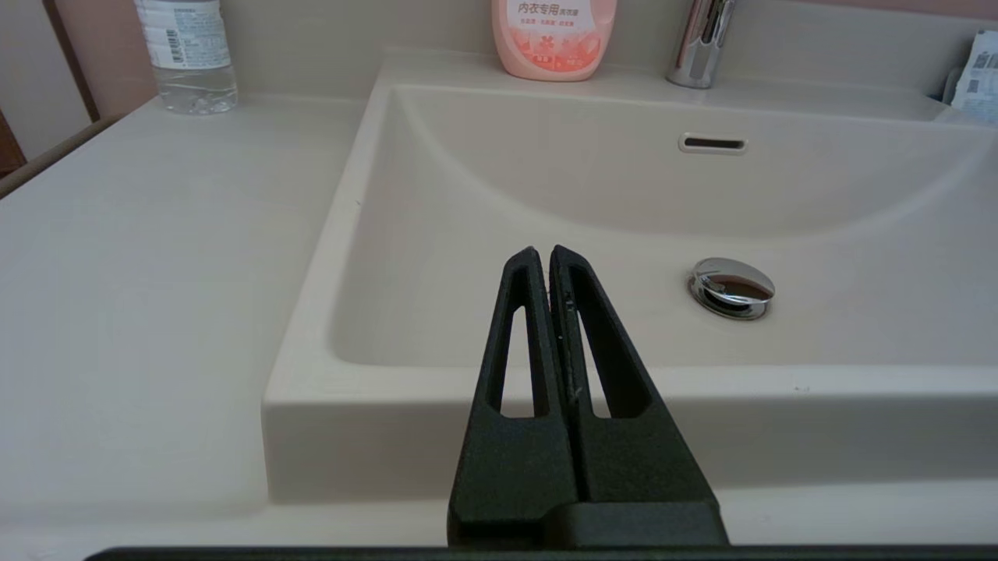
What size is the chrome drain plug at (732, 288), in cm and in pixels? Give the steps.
Actual span ≈ 6.5 cm
Edge pixels: (692, 271), (769, 305)
Span in the image = sqrt((769 - 692)^2 + (305 - 271)^2) = 84 px
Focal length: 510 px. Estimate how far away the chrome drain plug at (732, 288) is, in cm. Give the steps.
Distance = focal length * actual span / span in the image = 510 * 6.5 / 84 = 39.5 cm
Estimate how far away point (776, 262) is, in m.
0.464
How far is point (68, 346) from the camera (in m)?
0.241
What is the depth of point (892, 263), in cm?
45.6
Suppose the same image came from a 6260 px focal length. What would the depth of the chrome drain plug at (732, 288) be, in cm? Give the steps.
Distance = focal length * actual span / span in the image = 6260 * 6.5 / 84 = 484.4 cm
